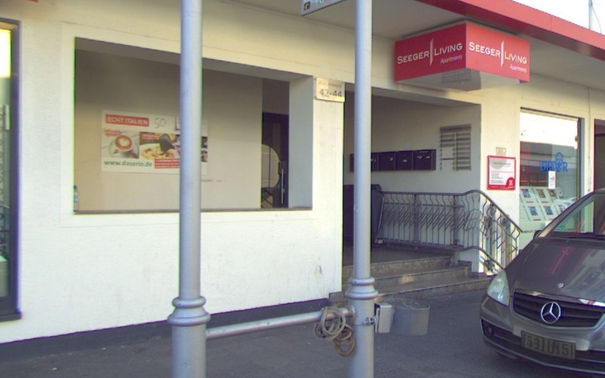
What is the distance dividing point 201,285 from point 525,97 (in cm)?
600

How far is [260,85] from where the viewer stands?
8.96m

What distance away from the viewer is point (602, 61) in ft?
28.5

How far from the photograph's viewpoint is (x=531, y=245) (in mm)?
5121

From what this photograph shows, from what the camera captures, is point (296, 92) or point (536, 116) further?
point (536, 116)

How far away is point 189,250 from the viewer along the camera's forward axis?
6.25m

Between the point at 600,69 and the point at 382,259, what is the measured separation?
4772 millimetres

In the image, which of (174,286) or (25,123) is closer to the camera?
(25,123)

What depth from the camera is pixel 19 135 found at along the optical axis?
5446mm

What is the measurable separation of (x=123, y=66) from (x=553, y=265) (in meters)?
5.73

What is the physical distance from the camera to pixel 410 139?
10062 mm

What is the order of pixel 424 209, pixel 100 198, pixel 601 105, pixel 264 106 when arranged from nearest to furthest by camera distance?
1. pixel 100 198
2. pixel 264 106
3. pixel 424 209
4. pixel 601 105

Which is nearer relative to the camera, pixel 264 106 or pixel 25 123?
pixel 25 123

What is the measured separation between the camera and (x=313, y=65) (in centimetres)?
704

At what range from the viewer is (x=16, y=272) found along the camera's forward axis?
5.47 meters

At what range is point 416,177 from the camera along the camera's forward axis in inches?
390

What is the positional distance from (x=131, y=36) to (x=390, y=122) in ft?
18.2

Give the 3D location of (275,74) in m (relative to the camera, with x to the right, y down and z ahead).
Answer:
(-0.29, -1.29, 7.14)

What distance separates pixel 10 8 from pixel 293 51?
2.74 metres

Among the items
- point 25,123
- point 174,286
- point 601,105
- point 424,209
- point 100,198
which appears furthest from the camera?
point 601,105

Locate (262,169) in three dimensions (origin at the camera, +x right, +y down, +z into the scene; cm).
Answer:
(-56, -28, 906)

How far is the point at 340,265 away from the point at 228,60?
288 cm

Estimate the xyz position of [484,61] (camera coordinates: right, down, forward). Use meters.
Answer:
(2.09, -1.41, 6.68)
